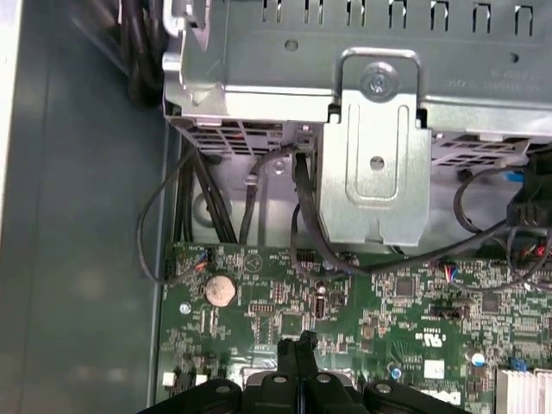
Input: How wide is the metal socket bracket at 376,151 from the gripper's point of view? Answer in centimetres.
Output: 5 centimetres
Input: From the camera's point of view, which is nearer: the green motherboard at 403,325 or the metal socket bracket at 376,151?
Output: the metal socket bracket
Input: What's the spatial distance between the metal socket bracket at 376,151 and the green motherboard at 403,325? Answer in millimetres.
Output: 136 millimetres
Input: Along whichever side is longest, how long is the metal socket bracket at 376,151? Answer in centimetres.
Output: 9 centimetres
